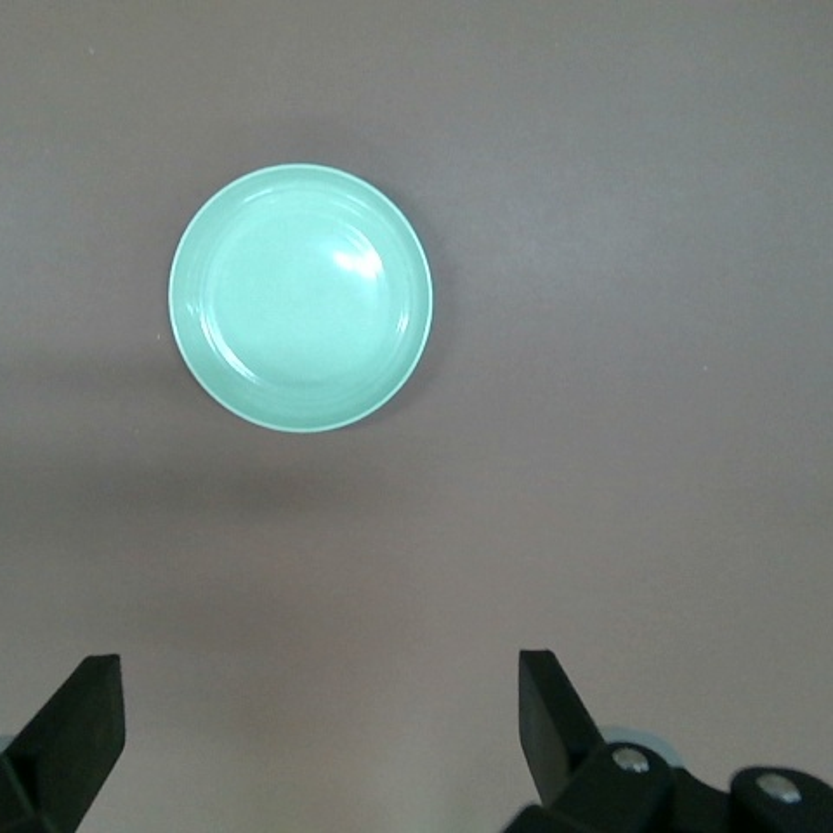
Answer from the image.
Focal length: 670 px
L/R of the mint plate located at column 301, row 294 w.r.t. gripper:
left
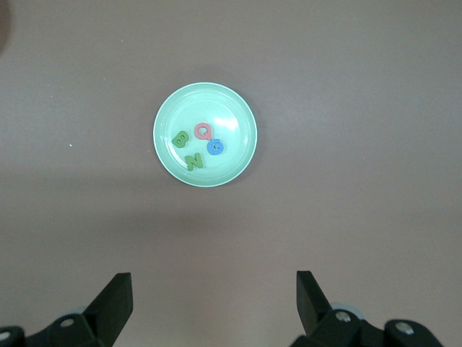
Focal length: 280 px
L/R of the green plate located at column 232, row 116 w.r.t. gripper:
right
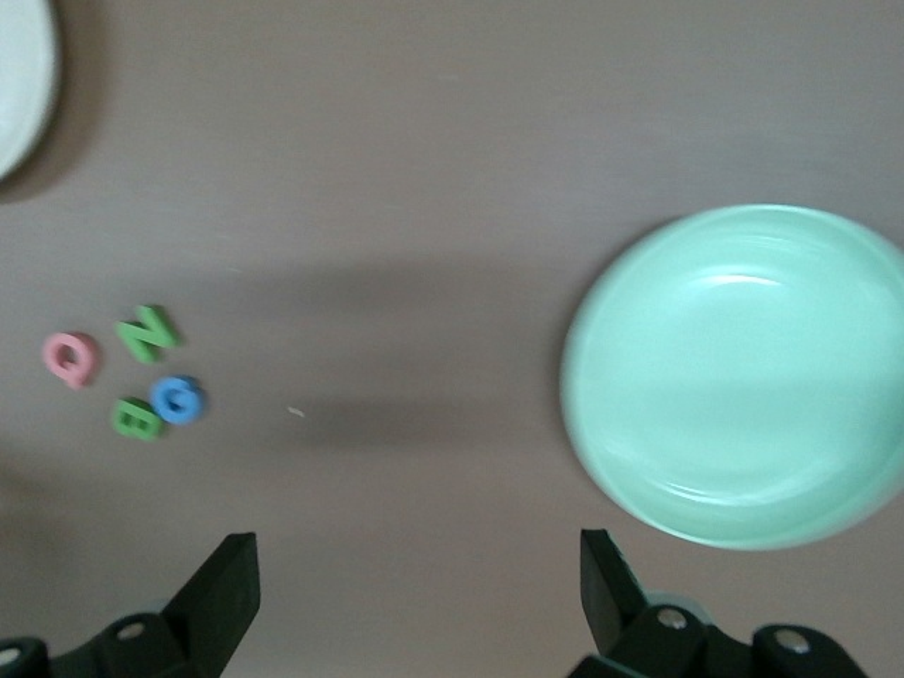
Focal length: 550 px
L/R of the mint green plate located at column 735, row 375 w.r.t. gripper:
right
